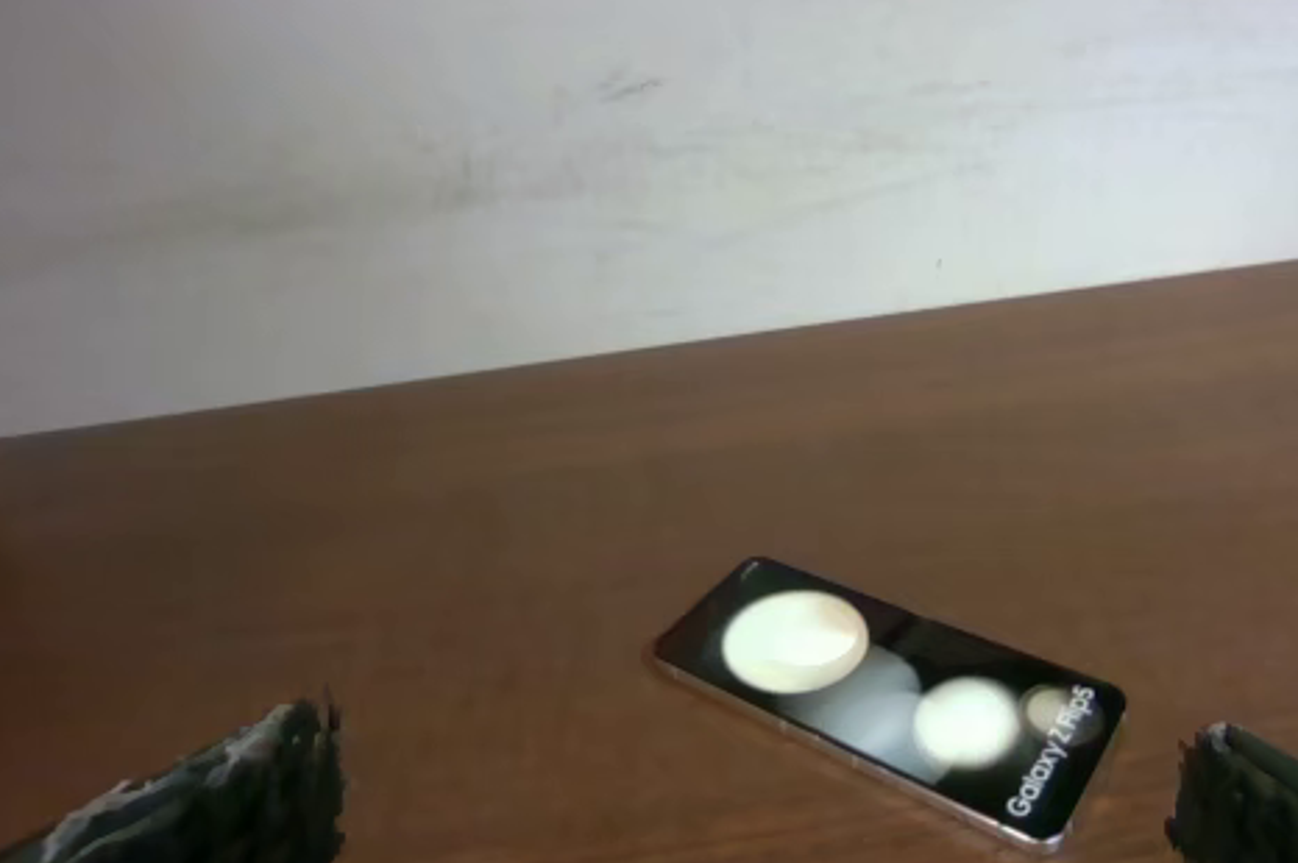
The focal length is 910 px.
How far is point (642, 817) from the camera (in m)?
0.298
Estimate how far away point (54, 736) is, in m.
0.367
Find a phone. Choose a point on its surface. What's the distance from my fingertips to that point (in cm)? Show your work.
Where the fingertips would meet: pixel (767, 771), depth ≈ 9.5 cm
Phone: pixel (962, 716), depth ≈ 30.7 cm
Ahead = object depth - fingertip depth = 30.7 - 9.5 = 21.2 cm
Right of the fingertips ≈ 6.4 cm
Down from the fingertips ≈ 5.7 cm
Straight-line distance = √(ahead² + right² + down²) = √(21.2² + 6.4² + 5.7²) = 22.9 cm
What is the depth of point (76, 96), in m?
0.531
